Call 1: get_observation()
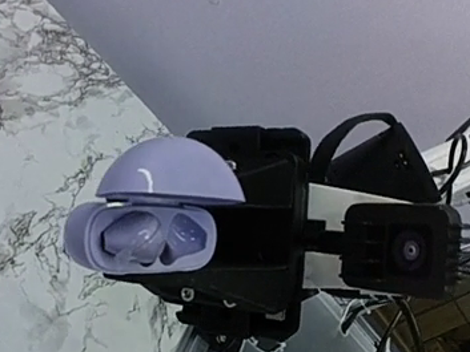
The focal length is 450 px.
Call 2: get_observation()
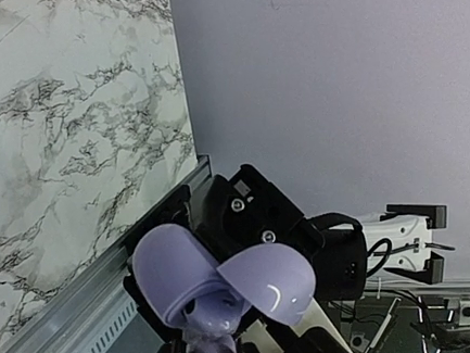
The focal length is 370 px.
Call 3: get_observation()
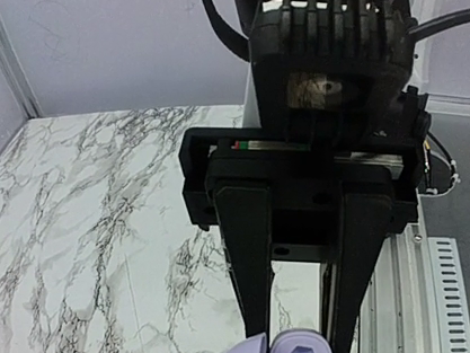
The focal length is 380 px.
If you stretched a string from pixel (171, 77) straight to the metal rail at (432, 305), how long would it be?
about 607 millimetres
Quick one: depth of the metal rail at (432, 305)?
about 362 millimetres
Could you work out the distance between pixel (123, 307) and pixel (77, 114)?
about 491 millimetres
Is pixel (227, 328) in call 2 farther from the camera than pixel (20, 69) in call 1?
no
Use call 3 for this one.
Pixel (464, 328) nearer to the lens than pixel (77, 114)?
yes
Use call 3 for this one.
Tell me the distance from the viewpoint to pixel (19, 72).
about 770 millimetres
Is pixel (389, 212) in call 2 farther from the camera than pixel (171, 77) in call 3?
no
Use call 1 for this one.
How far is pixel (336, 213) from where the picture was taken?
about 207 millimetres
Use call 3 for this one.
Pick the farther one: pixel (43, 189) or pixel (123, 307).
pixel (43, 189)
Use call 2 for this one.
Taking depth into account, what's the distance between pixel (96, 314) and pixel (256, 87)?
about 474 millimetres
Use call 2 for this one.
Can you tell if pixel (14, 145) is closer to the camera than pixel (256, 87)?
yes
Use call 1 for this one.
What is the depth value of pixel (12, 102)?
about 482 millimetres
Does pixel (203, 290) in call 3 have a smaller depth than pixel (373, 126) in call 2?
yes
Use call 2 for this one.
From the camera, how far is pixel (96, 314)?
about 417 millimetres
